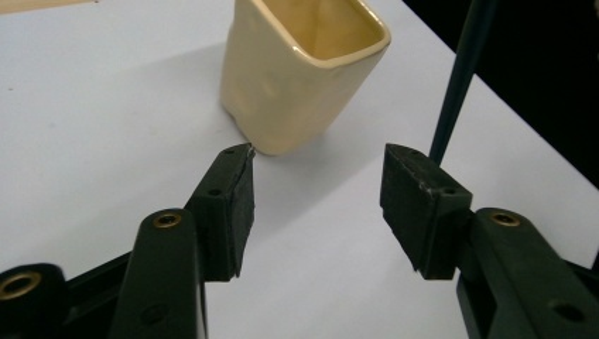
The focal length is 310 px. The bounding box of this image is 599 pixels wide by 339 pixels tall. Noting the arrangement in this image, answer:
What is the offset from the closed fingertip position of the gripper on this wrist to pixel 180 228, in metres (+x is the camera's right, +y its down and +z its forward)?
(-0.032, 0.018, -0.037)

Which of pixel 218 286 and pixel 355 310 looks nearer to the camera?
pixel 218 286

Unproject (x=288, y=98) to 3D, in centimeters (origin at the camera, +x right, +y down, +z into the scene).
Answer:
(-0.7, -4.5, 19.2)

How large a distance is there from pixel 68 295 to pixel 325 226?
7.95 inches

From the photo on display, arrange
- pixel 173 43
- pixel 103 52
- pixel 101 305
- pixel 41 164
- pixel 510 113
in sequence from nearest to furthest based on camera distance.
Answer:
1. pixel 101 305
2. pixel 41 164
3. pixel 103 52
4. pixel 173 43
5. pixel 510 113

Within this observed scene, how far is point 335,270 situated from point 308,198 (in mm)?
61

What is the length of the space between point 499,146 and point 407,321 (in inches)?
10.48

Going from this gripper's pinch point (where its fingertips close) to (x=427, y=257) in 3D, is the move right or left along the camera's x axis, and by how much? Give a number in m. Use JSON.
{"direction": "right", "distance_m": 0.030}

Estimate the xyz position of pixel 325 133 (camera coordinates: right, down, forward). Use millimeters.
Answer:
(25, -35, 295)

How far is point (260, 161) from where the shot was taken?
25.7 centimetres

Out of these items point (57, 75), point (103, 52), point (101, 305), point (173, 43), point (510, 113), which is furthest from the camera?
point (510, 113)

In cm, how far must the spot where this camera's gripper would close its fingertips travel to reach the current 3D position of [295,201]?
14.7

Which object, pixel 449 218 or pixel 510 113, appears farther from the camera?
pixel 510 113

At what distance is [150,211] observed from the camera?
0.21 m

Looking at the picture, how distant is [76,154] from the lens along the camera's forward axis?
0.21 meters

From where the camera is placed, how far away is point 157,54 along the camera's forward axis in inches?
10.69

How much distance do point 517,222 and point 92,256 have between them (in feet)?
0.71

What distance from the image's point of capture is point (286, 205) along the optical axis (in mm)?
247

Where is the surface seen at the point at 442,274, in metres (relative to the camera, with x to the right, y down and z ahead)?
(0.040, 0.029, 0.084)

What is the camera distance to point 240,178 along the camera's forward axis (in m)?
0.09

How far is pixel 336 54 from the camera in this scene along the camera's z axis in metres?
0.25

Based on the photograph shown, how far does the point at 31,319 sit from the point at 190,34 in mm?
293

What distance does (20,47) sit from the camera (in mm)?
232

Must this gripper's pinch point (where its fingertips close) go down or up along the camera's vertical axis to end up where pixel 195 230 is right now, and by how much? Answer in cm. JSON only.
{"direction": "down", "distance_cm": 1.9}

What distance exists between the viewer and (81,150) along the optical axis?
0.21 m

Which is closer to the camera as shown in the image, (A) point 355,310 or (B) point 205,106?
(A) point 355,310

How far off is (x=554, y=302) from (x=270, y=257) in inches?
7.46
